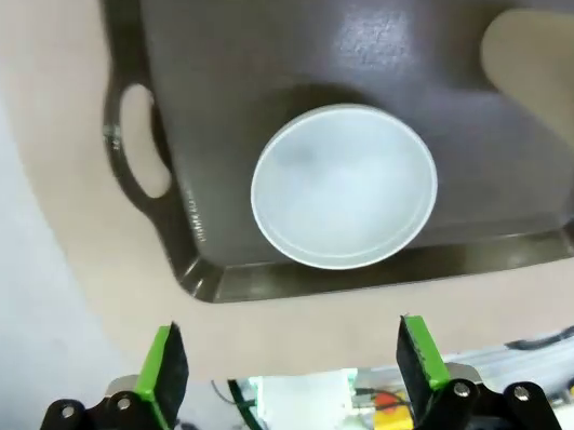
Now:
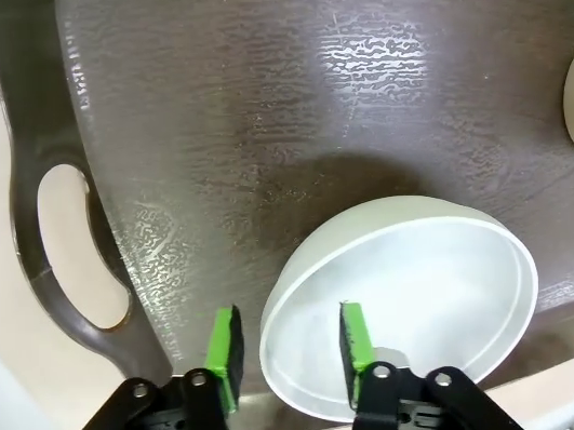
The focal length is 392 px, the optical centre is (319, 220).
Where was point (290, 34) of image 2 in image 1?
[283, 8]
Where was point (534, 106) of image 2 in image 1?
[455, 55]
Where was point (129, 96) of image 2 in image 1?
[184, 43]
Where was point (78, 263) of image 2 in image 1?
[138, 152]
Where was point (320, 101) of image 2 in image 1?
[302, 49]
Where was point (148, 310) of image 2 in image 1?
[183, 190]
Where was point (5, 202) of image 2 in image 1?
[89, 111]
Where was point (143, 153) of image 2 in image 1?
[190, 79]
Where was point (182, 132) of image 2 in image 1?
[216, 66]
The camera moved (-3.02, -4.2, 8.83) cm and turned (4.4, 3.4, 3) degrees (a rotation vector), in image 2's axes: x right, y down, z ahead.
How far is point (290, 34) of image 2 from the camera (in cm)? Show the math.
Same point in image 1: (283, 8)
Lens distortion: too large to triangulate
Depth by eye ≈ 13.3 cm
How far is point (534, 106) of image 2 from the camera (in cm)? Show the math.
Same point in image 1: (455, 55)
Lens distortion: too large to triangulate
Depth by eye ≈ 16.0 cm
